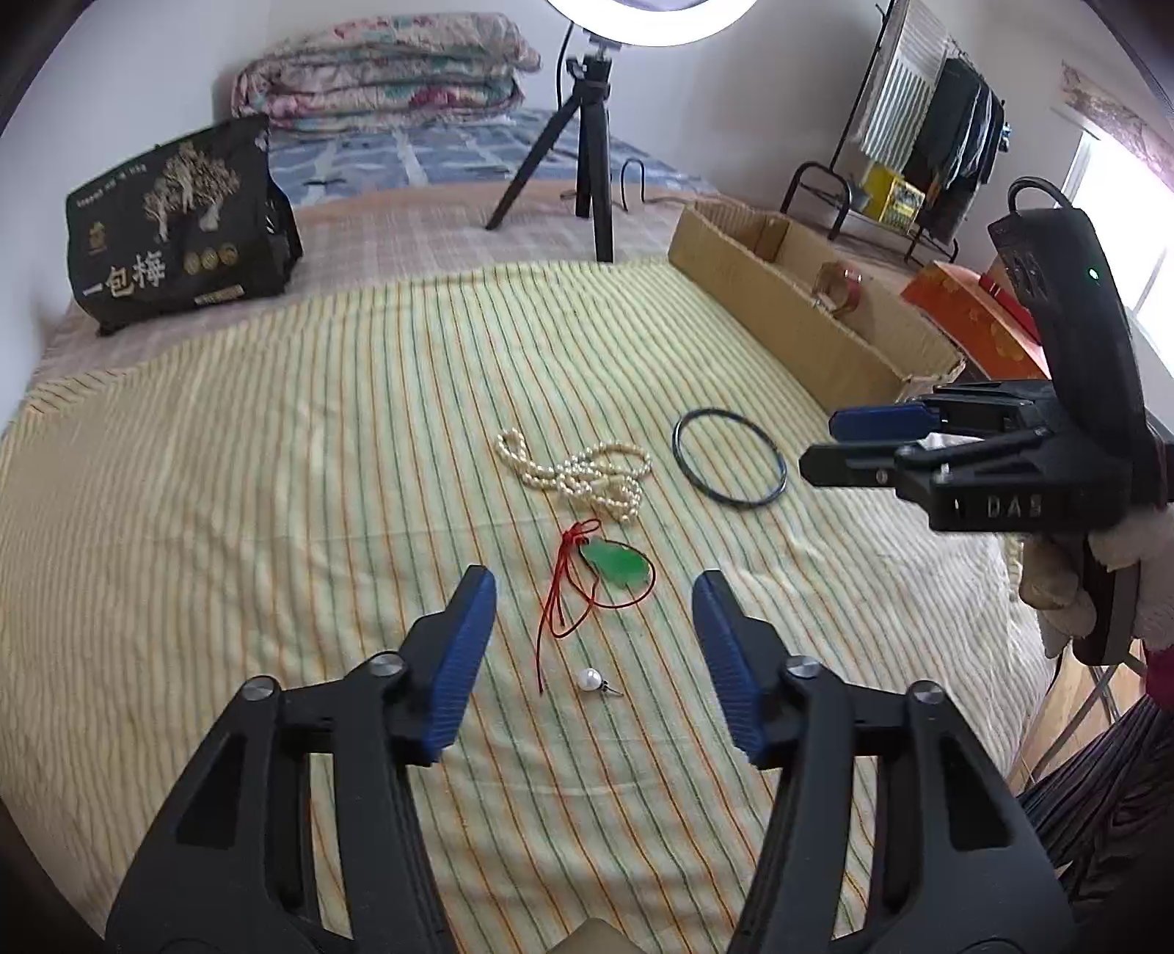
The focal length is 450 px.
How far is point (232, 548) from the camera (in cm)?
15.1
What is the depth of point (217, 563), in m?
0.145
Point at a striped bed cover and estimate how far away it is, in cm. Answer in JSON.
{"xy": [263, 498], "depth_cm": 17.0}
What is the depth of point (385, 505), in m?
0.185
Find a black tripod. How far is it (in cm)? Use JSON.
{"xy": [593, 87], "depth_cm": 28.6}
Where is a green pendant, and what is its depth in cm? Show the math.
Position in the image: (617, 564)
Edge pixels: (580, 554), (649, 573)
Size in pixels = sqrt((649 - 580)^2 + (573 - 554)^2) = 72 px
Real size ≈ 3.1 cm
Distance from the camera = focal length * real size / size in pixels = 450 * 3.1 / 72 = 19.4 cm
